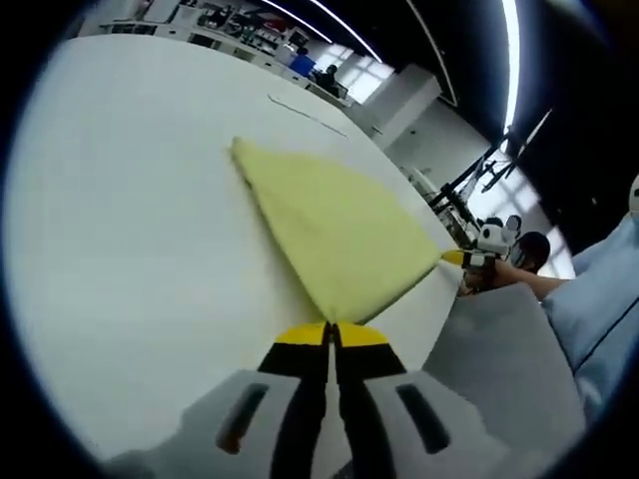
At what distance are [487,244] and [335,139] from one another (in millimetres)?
458

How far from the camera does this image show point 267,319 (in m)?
0.113

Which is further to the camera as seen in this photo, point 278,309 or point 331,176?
point 331,176

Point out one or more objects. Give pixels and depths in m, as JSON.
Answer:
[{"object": "yellow garment", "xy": [339, 236], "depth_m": 0.210}]

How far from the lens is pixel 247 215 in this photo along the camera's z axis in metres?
0.155

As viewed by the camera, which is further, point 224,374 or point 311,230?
point 311,230

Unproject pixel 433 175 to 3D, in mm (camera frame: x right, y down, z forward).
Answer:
(2417, -1356, 4320)

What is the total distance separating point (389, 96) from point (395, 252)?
15.367 ft

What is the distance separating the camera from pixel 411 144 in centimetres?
458.2

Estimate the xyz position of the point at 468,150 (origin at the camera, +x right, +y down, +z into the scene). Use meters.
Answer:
(3.187, -1.910, 3.765)

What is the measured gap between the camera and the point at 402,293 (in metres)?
0.231

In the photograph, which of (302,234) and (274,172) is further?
(274,172)

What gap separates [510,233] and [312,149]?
46.0cm

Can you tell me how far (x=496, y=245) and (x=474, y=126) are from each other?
16.821 ft

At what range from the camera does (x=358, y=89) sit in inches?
185.43

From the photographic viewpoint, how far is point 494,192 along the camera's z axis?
11.041 ft

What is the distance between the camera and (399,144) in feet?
15.653

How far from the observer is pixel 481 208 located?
3.565 m
